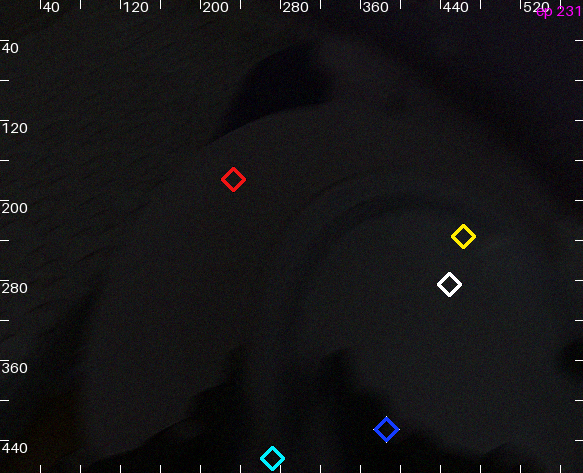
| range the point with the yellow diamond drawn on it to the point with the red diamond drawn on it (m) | 0.243 |
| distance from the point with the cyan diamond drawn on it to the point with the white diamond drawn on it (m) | 0.120 |
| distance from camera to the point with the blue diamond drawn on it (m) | 0.074 |
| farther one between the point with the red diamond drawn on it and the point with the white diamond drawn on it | point with the red diamond drawn on it |
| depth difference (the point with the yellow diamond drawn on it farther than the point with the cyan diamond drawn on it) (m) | 0.088 |
